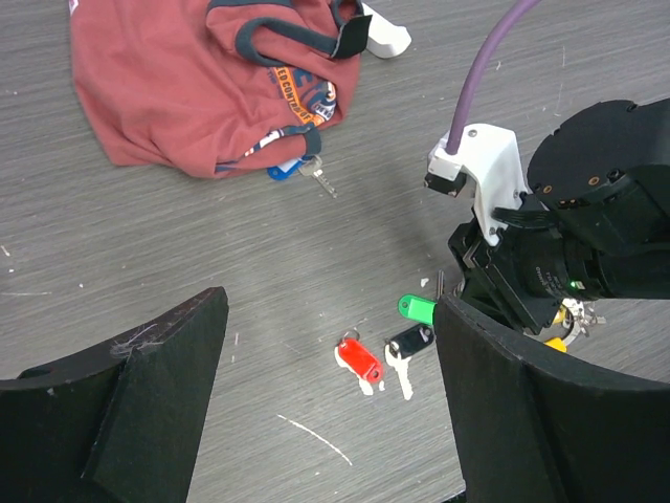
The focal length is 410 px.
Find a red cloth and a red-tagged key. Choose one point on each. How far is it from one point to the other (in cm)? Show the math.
Red cloth: at (192, 88), depth ≈ 36.0 cm
Red-tagged key: at (352, 351), depth ≈ 36.9 cm
Gap across the image ≈ 27.4 cm
Depth gap = 36.9 - 36.0 = 0.9 cm
Straight-line distance = sqrt(gap across the image^2 + depth gap^2) = sqrt(27.4^2 + 0.9^2) = 27.4 cm
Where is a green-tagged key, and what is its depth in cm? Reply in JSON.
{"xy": [415, 308], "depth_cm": 39.0}
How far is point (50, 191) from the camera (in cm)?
35.3
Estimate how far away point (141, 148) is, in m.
0.357
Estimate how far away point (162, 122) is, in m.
0.346
